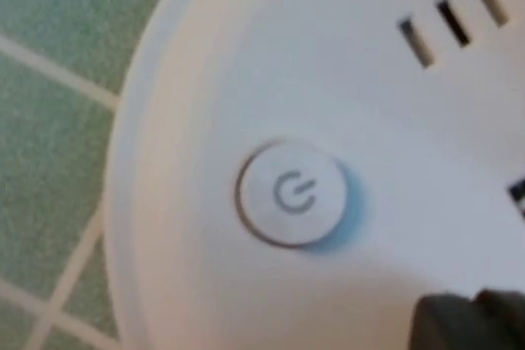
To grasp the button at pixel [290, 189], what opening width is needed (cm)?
My estimate is 1.5 cm.

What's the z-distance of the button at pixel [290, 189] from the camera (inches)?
5.2 in from the camera.

